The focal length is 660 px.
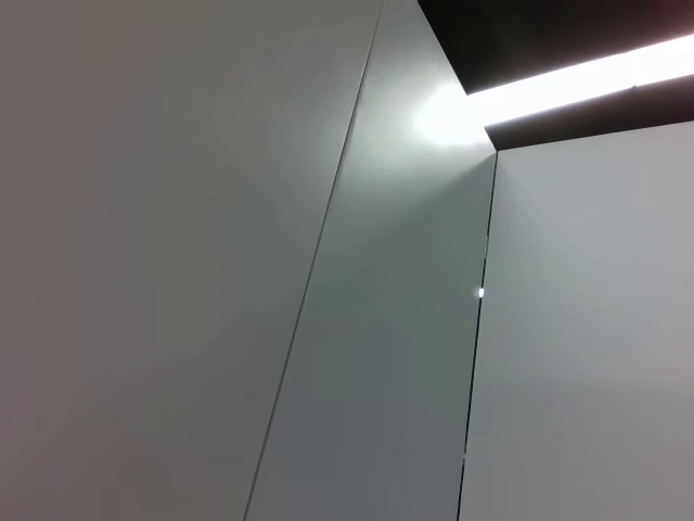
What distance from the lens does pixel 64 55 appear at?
1.380 ft

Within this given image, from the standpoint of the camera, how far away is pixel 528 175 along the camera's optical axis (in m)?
1.14

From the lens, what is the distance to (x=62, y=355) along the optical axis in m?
0.40

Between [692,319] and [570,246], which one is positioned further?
[570,246]

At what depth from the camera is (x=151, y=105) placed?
1.568 feet

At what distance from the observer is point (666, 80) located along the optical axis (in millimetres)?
2899

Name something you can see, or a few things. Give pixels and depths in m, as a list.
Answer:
- bright ceiling light strip (586, 76): 2.904 m

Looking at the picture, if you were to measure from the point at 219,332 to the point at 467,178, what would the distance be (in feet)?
2.10

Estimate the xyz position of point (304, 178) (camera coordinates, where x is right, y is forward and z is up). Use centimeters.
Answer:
(-3.5, 64.0, 8.2)

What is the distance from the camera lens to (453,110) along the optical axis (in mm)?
1017

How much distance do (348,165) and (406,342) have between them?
234mm

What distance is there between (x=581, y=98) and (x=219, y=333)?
286.3 cm

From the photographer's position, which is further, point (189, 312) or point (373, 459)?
point (373, 459)

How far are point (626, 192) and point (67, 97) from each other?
2.829 ft

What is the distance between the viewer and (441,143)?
0.97 meters

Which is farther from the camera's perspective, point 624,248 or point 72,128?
point 624,248

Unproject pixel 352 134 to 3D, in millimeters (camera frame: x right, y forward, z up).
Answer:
(15, 733, 144)

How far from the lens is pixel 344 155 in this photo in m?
0.71
